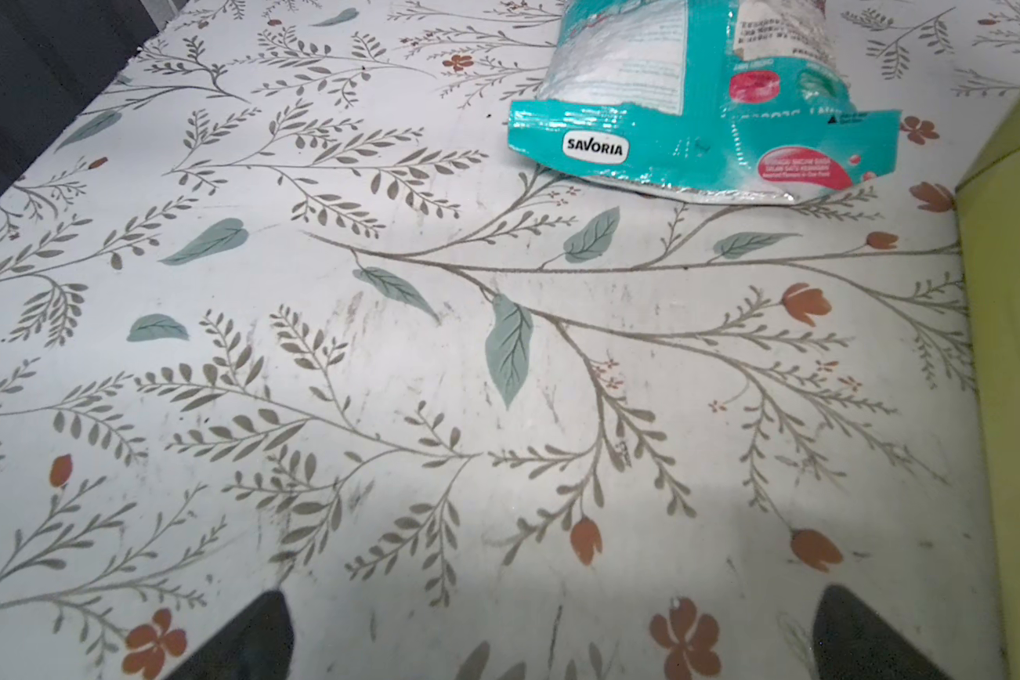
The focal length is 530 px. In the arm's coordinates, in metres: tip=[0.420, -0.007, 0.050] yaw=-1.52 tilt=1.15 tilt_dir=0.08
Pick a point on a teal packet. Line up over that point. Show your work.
Teal packet: at (689, 100)
Going straight down, the gripper lands at: (558, 658)
Error right in the image: about 0.053 m
Error up in the image: about 0.161 m
Image right, in the arm's axes = (cos(yaw), sin(yaw)) = (cos(-1.52), sin(-1.52)) = (0.051, -0.999)
Image up, in the arm's axes = (-sin(yaw), cos(yaw)) = (0.999, 0.051)
Move = error right * image right + error up * image up = 0.053 * (0.051, -0.999) + 0.161 * (0.999, 0.051) = (0.164, -0.045) m
Goal = tip + move = (0.420, -0.007) + (0.164, -0.045) = (0.584, -0.052) m
Length of the move = sqrt(0.164^2 + (-0.045)^2) = 0.170 m
Lined up to begin with (within 0.02 m)? 0.170 >= 0.02, so no
